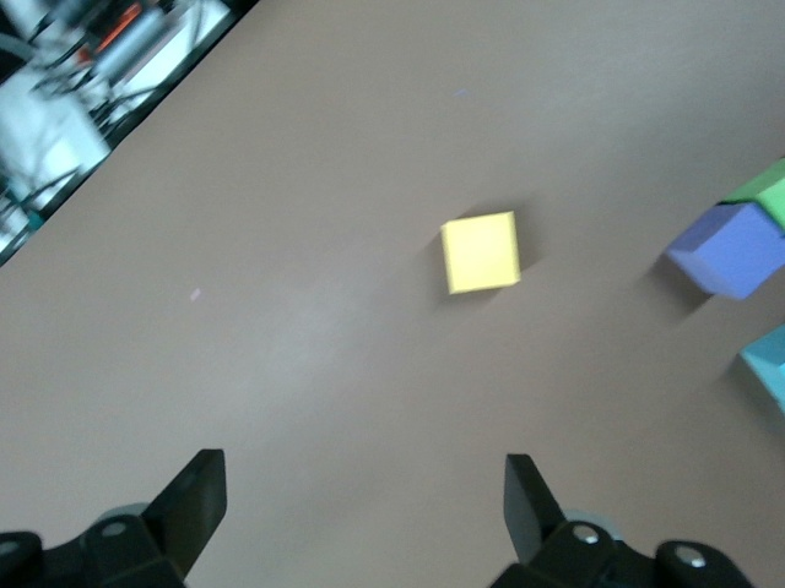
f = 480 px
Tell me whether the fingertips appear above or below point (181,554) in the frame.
above
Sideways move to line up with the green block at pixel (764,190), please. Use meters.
right 0.317 meters
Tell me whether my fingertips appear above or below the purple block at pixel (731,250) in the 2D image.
below
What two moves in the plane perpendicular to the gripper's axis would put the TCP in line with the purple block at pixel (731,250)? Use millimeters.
right 292 millimeters, up 83 millimeters
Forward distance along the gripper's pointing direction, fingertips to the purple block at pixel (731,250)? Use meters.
0.241 meters
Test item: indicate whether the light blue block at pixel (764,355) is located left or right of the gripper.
right
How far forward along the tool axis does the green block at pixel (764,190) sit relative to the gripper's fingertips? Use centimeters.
24.2 centimeters
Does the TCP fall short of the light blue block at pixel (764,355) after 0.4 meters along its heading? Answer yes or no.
no
